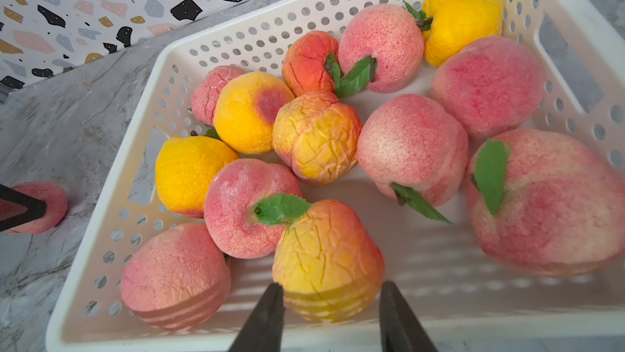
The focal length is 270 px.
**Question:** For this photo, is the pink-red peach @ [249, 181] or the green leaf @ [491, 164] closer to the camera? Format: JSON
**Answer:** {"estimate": "green leaf"}

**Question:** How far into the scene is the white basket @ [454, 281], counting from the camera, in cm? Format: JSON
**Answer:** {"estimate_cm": 17.9}

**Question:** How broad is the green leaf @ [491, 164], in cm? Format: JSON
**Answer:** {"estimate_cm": 1.5}

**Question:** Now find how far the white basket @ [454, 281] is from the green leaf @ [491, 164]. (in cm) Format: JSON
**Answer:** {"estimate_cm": 9.1}

